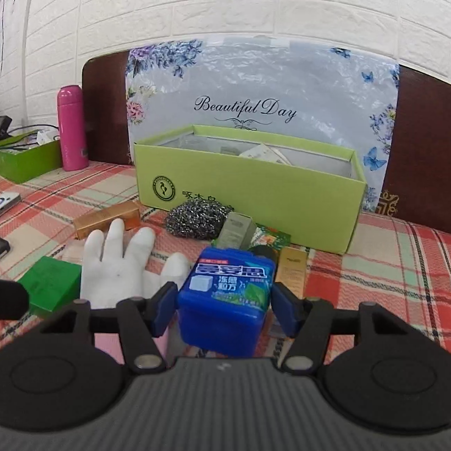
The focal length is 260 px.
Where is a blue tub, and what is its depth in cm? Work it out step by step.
Position in the image: (226, 295)
Opposite edges: (182, 286), (266, 313)
Apparent size = sqrt((266 - 182)**2 + (313 - 286)**2) = 88 px
Actual size ~ 4.3 cm
Distance from the camera = focal length * actual size / apparent size = 260 * 4.3 / 88 = 12.7 cm
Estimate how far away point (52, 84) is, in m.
0.534
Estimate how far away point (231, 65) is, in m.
0.356
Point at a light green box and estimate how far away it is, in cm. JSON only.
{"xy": [250, 194], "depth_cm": 27.4}
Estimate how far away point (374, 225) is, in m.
0.328
